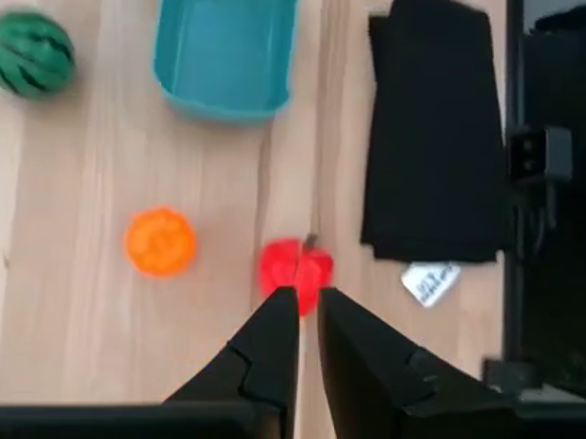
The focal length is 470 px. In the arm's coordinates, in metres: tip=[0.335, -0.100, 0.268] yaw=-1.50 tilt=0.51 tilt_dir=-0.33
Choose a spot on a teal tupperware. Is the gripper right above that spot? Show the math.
Teal tupperware: pixel (228, 7)
Going straight down, the gripper lands at: (210, 294)
Offset right in the picture ≈ 0.011 m
Offset up in the picture ≈ 0.243 m
Picture right, in the arm's axes = (cos(yaw), sin(yaw)) = (cos(-1.50), sin(-1.50)) = (0.071, -0.997)
Picture up, in the arm's axes = (-sin(yaw), cos(yaw)) = (0.997, 0.071)
Move = offset right · picture right + offset up · picture up = 0.011 · (0.071, -0.997) + 0.243 · (0.997, 0.071) = (0.243, 0.006) m
Target = tip + move = (0.335, -0.100) + (0.243, 0.006) = (0.578, -0.094) m
Length of the move = √(0.243² + 0.006²) = 0.243 m
Lined up (within 0.02 m)? 0.243 ≥ 0.02, so no
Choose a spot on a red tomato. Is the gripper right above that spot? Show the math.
Red tomato: pixel (295, 264)
Going straight down, the gripper lands at: (210, 294)
Offset right in the picture ≈ 0.058 m
Offset up in the picture ≈ 0.023 m
Picture right, in the arm's axes = (cos(yaw), sin(yaw)) = (cos(-1.50), sin(-1.50)) = (0.071, -0.997)
Picture up, in the arm's axes = (-sin(yaw), cos(yaw)) = (0.997, 0.071)
Move = offset right · picture right + offset up · picture up = 0.058 · (0.071, -0.997) + 0.023 · (0.997, 0.071) = (0.027, -0.056) m
Target = tip + move = (0.335, -0.100) + (0.027, -0.056) = (0.362, -0.156) m
Length of the move = √(0.027² + (-0.056)²) = 0.062 m
Lined up (within 0.02 m)? 0.062 ≥ 0.02, so no
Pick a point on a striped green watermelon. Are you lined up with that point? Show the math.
Striped green watermelon: pixel (26, 45)
Going straight down, the gripper lands at: (210, 294)
Offset right in the picture ≈ -0.130 m
Offset up in the picture ≈ 0.168 m
Picture right, in the arm's axes = (cos(yaw), sin(yaw)) = (cos(-1.50), sin(-1.50)) = (0.071, -0.997)
Picture up, in the arm's axes = (-sin(yaw), cos(yaw)) = (0.997, 0.071)
Move = offset right · picture right + offset up · picture up = -0.130 · (0.071, -0.997) + 0.168 · (0.997, 0.071) = (0.158, 0.142) m
Target = tip + move = (0.335, -0.100) + (0.158, 0.142) = (0.493, 0.042) m
Length of the move = √(0.158² + 0.142²) = 0.212 m
Lined up (within 0.02 m)? 0.212 ≥ 0.02, so no
